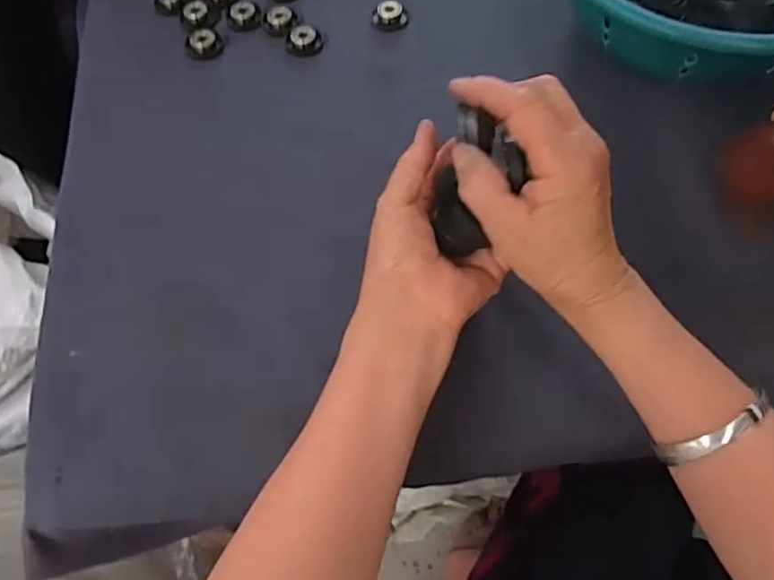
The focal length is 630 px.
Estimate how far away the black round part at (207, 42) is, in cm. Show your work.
Edge pixels: (185, 44), (224, 44)
Physical size ≈ 3.4 cm
Size in the image = 224 - 185 = 39 px
Depth = focal length * physical size / size in the image = 630 * 3.4 / 39 = 54.9 cm
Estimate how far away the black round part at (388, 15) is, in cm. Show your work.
Edge pixels: (371, 16), (408, 16)
Physical size ≈ 3.3 cm
Size in the image = 408 - 371 = 37 px
Depth = focal length * physical size / size in the image = 630 * 3.3 / 37 = 56.2 cm
